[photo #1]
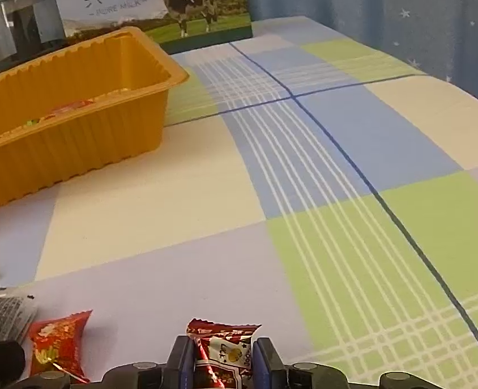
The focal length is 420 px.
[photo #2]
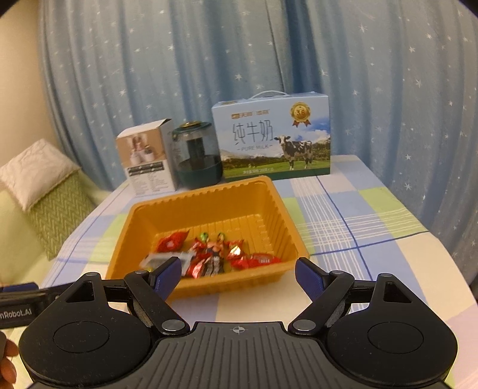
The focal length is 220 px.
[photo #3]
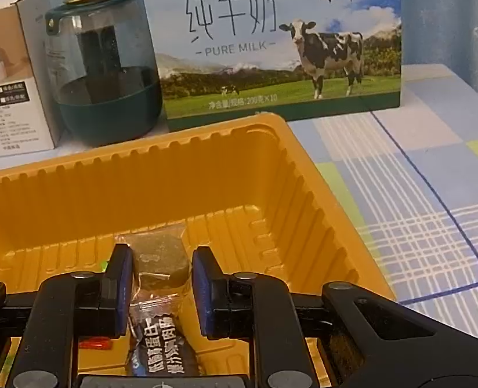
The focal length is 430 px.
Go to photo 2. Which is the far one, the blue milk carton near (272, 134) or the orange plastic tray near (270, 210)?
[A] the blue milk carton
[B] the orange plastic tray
[A] the blue milk carton
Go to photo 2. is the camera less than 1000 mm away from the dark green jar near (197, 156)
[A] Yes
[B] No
[A] Yes
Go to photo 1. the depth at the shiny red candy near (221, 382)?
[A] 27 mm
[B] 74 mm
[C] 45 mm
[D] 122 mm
[D] 122 mm
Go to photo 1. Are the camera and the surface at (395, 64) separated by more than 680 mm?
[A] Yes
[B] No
[B] No
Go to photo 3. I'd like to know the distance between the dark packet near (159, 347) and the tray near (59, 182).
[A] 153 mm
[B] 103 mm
[A] 153 mm
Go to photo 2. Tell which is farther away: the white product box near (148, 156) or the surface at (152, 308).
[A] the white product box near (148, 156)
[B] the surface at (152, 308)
[A] the white product box near (148, 156)
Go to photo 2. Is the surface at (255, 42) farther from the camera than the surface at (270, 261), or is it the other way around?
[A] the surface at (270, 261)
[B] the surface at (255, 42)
[B] the surface at (255, 42)
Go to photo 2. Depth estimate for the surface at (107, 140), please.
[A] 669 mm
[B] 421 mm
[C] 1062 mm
[C] 1062 mm
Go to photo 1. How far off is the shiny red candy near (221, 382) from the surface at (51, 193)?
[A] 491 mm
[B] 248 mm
[B] 248 mm
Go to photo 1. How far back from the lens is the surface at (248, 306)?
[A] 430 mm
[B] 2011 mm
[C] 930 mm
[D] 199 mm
[D] 199 mm
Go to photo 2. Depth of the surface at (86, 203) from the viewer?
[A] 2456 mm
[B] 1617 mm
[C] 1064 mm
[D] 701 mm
[C] 1064 mm
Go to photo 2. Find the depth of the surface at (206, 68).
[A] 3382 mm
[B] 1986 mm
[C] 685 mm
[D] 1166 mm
[C] 685 mm
